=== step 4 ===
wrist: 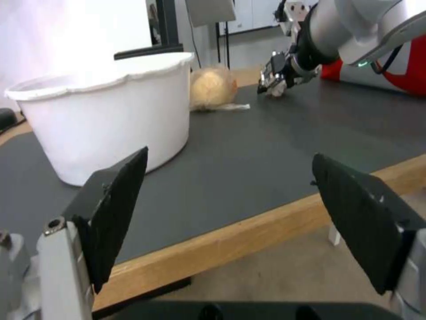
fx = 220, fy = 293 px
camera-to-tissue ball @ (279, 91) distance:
439 mm
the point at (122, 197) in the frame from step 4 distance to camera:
97 mm
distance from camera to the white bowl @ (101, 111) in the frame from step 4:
211 mm
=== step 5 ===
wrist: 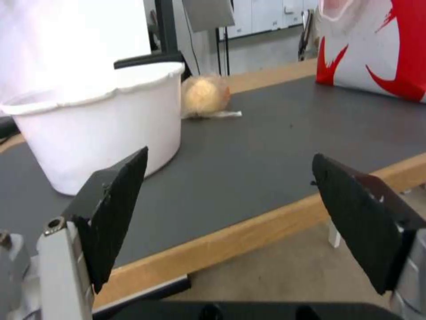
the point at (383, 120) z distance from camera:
330 mm
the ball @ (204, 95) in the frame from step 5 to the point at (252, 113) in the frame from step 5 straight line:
100 mm
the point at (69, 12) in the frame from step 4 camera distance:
662 mm
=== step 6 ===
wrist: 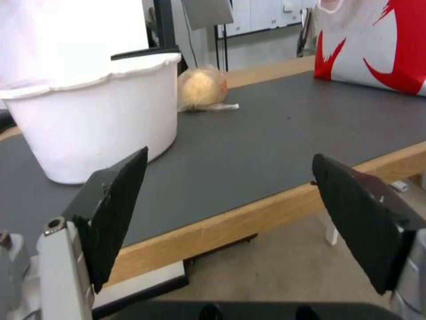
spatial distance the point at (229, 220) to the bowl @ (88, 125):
161 mm
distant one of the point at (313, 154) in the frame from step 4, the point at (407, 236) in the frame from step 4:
the point at (313, 154) in the frame from step 4
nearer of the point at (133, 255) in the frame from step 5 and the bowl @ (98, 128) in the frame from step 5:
the point at (133, 255) in the frame from step 5
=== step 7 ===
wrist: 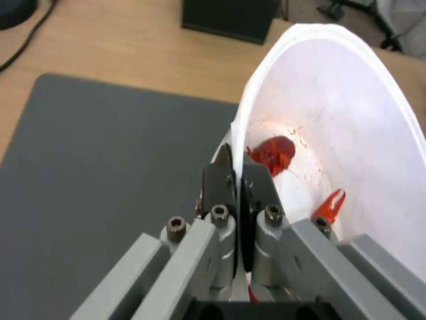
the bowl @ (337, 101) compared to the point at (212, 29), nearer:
the bowl @ (337, 101)
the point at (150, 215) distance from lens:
302 mm
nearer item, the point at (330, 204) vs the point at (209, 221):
the point at (209, 221)
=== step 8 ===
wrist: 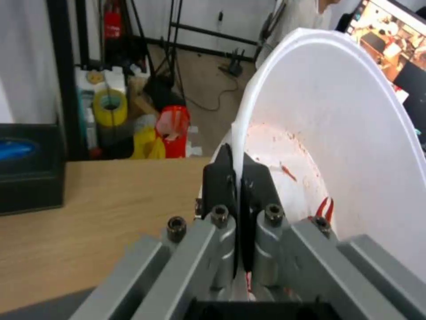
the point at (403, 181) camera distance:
202 mm
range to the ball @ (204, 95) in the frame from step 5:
423 mm
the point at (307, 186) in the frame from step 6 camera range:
216 mm
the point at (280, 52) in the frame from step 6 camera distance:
3343 mm
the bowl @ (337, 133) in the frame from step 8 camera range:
228 mm
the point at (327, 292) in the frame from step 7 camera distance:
69 mm
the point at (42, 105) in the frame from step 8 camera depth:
650 mm
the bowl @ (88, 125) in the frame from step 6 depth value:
224 mm
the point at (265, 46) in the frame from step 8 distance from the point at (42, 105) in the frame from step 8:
1871 mm
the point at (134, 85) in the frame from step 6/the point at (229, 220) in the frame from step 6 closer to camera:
the point at (229, 220) in the frame from step 6
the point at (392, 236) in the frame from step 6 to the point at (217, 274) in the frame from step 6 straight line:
1182 mm
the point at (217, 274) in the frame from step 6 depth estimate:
1172 mm
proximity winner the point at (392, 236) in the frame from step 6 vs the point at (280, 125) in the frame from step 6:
the point at (392, 236) in the frame from step 6
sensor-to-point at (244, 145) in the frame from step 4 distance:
304 mm
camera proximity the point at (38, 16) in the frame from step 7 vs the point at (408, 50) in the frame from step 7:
the point at (38, 16) in the frame from step 7
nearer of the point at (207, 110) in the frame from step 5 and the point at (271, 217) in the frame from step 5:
the point at (271, 217) in the frame from step 5
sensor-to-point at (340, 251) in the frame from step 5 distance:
1221 mm
